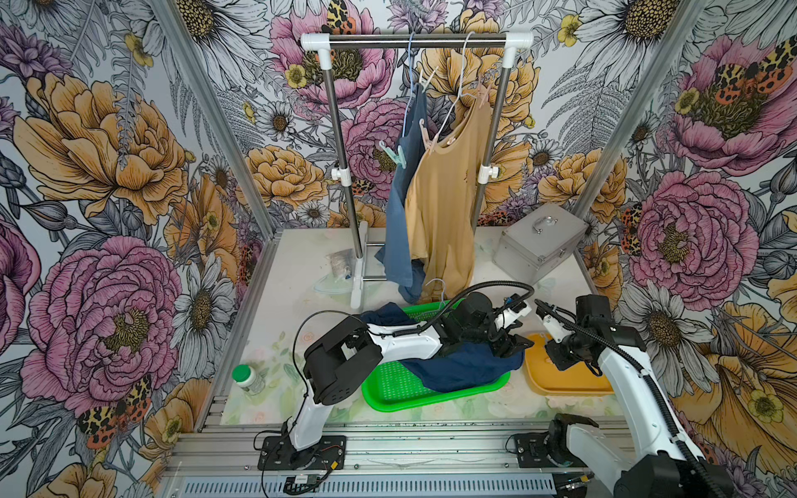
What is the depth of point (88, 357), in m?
0.560
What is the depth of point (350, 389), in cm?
51.9
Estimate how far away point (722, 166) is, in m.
0.674
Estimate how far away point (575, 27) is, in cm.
77.7
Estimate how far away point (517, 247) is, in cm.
99.7
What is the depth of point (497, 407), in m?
0.826
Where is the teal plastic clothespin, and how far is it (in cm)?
(398, 158), 63.2 cm
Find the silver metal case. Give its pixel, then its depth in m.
(529, 250), 0.971 m
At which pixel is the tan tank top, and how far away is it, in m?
(445, 176), 0.696 m
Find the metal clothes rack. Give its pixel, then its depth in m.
(512, 43), 0.599 m
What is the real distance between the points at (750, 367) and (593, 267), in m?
0.547
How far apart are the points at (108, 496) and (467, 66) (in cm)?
122.8
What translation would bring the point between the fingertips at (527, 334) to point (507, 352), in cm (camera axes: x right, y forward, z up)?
-6.8, -5.7, -2.7
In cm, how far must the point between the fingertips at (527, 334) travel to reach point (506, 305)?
15.0
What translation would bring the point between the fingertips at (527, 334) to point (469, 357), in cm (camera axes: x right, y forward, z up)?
-13.8, 2.7, -6.5
